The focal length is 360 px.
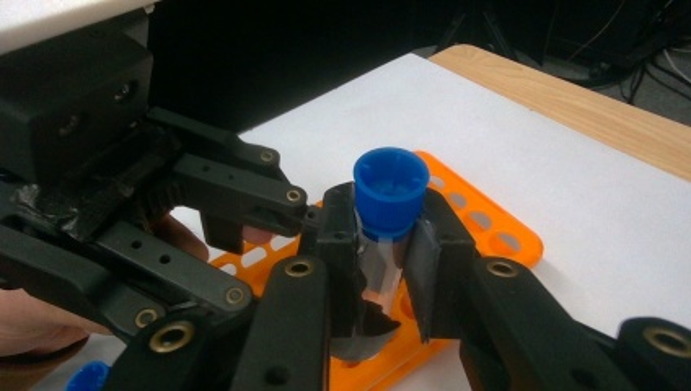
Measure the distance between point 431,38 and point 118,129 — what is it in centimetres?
147.4

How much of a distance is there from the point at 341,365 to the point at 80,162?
14.7 centimetres

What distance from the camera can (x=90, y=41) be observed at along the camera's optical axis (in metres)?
0.109

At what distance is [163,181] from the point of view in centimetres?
13.0

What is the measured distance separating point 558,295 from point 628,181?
12.9cm

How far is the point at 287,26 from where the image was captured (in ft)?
3.129

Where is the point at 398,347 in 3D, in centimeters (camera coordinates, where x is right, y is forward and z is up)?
(2.8, 18.4, -8.0)

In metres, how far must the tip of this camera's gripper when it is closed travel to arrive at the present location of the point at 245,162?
0.063

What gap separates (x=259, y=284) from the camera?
0.225 metres

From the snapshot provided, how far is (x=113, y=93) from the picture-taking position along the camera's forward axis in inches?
4.49

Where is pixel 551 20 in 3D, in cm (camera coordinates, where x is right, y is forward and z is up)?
(70.4, 119.6, 59.4)

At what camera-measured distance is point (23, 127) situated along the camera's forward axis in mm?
91

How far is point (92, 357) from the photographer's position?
255 millimetres

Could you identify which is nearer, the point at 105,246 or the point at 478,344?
the point at 478,344

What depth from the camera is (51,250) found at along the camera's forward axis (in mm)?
97

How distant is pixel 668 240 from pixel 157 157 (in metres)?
0.322

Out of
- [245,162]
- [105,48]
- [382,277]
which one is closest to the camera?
[382,277]

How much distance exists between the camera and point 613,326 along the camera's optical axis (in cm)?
21.6

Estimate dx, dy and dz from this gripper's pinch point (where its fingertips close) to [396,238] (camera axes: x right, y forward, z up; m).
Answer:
(0.003, -0.033, -0.003)

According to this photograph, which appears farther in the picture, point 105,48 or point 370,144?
point 370,144

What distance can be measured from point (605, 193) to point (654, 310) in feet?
0.326

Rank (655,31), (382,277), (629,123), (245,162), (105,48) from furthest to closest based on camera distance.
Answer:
(655,31)
(629,123)
(245,162)
(105,48)
(382,277)

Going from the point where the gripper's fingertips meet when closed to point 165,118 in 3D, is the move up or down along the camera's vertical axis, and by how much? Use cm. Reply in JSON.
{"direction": "up", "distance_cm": 3.8}

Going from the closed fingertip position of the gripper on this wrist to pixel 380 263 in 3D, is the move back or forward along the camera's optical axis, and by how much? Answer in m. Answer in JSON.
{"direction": "back", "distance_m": 0.027}

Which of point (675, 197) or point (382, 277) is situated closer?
point (382, 277)

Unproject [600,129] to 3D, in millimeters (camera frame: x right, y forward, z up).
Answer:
(262, 361, 67)

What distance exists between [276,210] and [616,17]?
1.475 m
